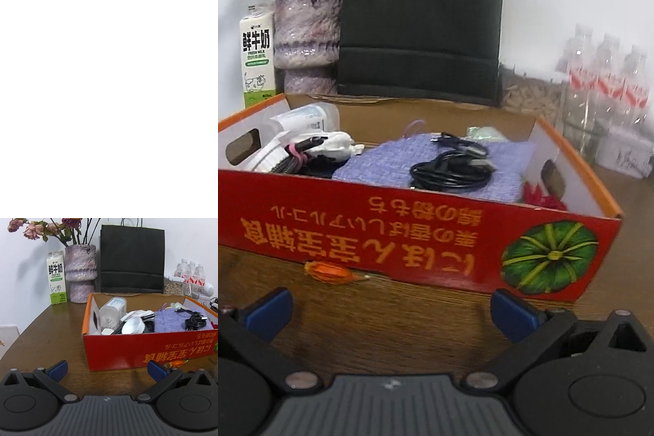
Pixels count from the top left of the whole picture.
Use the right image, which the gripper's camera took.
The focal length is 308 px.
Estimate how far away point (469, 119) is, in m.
0.344
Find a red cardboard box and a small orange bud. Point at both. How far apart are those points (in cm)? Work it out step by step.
Red cardboard box: at (392, 234), depth ≈ 17.2 cm
Small orange bud: at (331, 273), depth ≈ 18.8 cm
Difference in the image plane ≈ 4.7 cm
Depth difference = 18.8 − 17.2 = 1.6 cm
Distance = √(difference in the image plane² + depth difference²) = √(4.7² + 1.6²) = 5.0 cm
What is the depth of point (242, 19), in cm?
45.3
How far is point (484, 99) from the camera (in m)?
0.429
